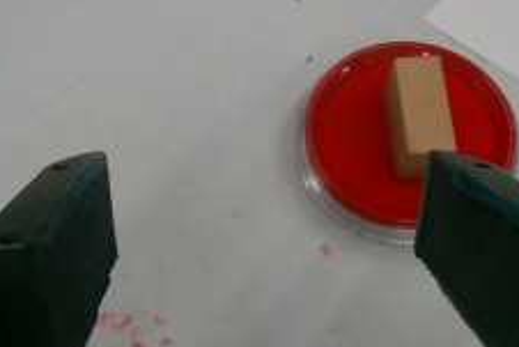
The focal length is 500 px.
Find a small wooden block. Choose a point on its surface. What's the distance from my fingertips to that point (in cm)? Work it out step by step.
Where the fingertips would meet: pixel (263, 197), depth ≈ 10.8 cm
Small wooden block: pixel (414, 97), depth ≈ 16.0 cm
Forward = object depth - fingertip depth = 16.0 - 10.8 = 5.2 cm
Right of the fingertips ≈ 5.1 cm
Down from the fingertips ≈ -3.4 cm
Straight-line distance = √(forward² + right² + down²) = √(5.2² + 5.1² + (-3.4)²) = 8.0 cm
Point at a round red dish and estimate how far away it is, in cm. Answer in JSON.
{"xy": [347, 132], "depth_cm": 18.5}
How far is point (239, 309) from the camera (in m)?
0.180
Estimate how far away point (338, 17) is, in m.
0.218
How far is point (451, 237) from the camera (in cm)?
9.8
